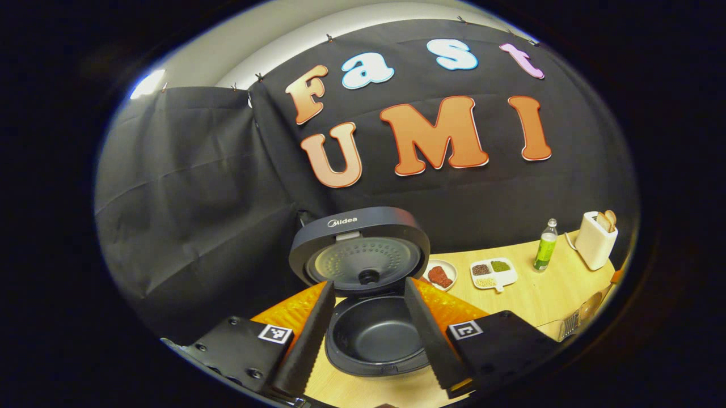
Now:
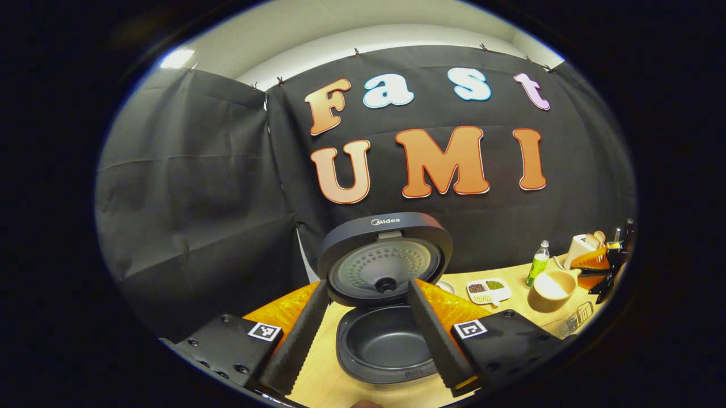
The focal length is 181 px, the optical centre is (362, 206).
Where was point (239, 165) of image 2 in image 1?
[232, 166]
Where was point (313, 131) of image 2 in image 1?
[298, 121]
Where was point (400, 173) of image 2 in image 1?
[391, 151]
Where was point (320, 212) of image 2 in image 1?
[320, 198]
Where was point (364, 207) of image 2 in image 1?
[360, 188]
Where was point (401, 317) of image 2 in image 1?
[390, 306]
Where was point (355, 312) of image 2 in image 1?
[345, 303]
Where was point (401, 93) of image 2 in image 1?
[380, 70]
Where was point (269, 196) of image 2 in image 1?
[267, 190]
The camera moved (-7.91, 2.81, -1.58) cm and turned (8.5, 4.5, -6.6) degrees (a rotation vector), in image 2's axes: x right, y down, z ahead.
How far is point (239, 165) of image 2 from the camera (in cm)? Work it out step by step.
In image 1: (232, 166)
Lens distortion: too large to triangulate
Estimated depth ≈ 69.1 cm
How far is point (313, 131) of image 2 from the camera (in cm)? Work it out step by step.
In image 1: (298, 121)
Lens distortion: too large to triangulate
Estimated depth ≈ 87.6 cm
